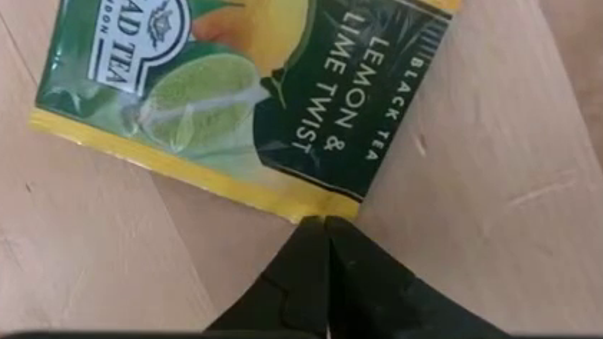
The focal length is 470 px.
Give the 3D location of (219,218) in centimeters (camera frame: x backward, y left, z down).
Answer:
(-10.5, 1.9, 1.1)

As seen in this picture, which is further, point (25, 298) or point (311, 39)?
point (25, 298)

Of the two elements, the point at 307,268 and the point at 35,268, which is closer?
the point at 307,268

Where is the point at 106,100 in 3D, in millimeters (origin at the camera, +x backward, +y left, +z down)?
(-90, 39, -14)

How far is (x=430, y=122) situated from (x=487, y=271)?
3.5 centimetres

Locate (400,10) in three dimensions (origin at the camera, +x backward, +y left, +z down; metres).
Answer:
(-0.087, -0.018, -0.029)

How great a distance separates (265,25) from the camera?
86 mm

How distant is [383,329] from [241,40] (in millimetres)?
56

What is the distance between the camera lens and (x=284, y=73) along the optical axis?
0.088 m

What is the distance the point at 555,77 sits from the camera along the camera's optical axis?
0.093 m

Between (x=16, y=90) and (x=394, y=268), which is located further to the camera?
(x=16, y=90)

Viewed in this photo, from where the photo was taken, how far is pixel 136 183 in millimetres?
105

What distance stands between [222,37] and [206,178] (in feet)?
0.096

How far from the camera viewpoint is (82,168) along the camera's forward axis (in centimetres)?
10.6

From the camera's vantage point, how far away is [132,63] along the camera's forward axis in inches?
3.44

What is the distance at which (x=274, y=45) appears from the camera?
87 millimetres

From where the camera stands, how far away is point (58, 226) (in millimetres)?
110

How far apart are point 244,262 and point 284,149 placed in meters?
0.030

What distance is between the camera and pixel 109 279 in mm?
111

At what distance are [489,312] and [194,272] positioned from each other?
0.067 meters

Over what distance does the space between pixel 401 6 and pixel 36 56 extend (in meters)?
0.080
